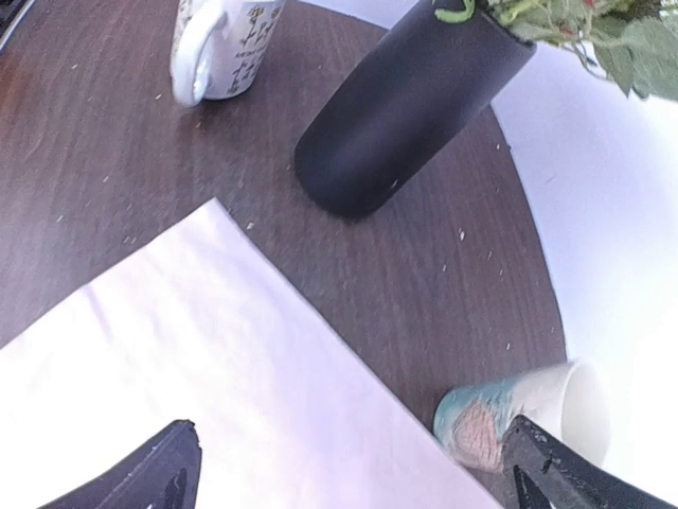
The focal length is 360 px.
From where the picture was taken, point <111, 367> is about 8 inches away.
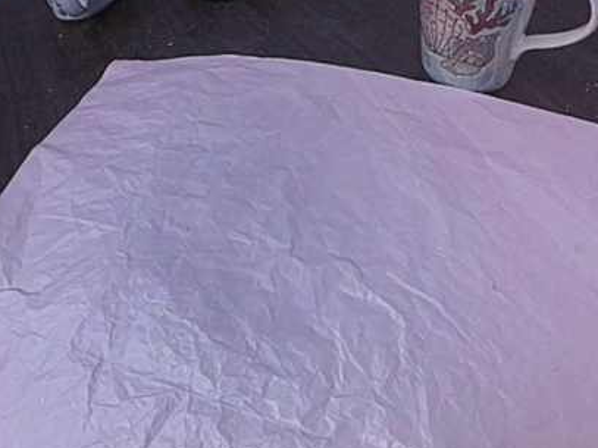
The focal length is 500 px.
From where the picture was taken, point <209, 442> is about 10 inches away.
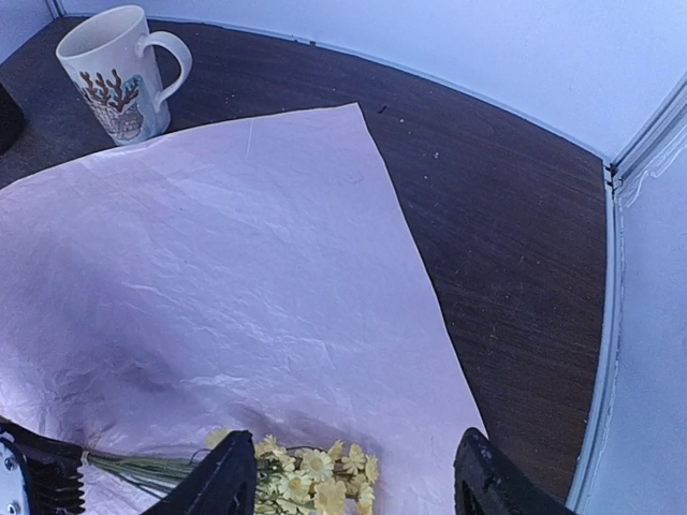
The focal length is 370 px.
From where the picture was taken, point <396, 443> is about 9 inches away.
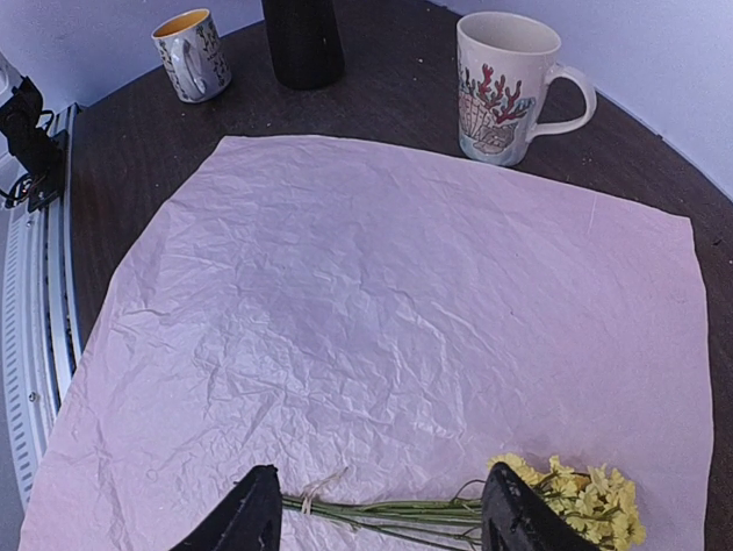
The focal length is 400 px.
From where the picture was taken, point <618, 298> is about 11 inches away.
